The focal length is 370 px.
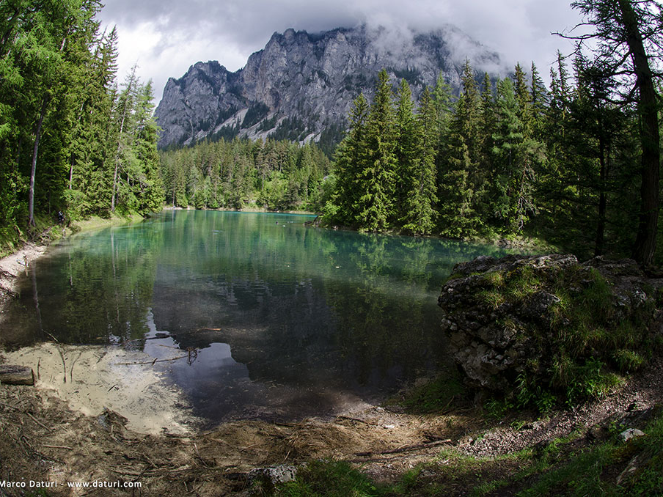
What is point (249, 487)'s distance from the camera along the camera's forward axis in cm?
457

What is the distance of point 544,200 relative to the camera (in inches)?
544

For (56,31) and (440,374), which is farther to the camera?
(56,31)

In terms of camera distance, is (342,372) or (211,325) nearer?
(342,372)

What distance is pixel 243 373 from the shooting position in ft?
30.9

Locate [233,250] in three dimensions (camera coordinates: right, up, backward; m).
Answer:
(-7.92, -0.15, -30.91)

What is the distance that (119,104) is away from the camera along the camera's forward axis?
178 ft

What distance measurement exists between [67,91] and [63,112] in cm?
313

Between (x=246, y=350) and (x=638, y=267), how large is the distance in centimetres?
1020

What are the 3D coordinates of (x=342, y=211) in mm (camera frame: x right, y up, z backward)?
(1862, 5730, -57820)

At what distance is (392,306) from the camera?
15792 millimetres

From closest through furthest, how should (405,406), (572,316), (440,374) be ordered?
1. (572,316)
2. (405,406)
3. (440,374)

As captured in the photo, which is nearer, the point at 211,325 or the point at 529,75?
the point at 211,325

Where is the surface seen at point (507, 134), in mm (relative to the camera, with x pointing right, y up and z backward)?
(21644, 14013, -44972)

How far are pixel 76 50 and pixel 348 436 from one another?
33529 mm

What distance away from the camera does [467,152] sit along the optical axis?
47.4 m

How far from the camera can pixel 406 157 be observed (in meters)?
56.5

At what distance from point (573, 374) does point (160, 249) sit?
29035 mm

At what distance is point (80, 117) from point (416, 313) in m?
43.9

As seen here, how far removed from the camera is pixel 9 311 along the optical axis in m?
13.1

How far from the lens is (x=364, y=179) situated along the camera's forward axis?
54800mm

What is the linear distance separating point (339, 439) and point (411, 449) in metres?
1.24

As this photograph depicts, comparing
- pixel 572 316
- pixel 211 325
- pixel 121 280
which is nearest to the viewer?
pixel 572 316
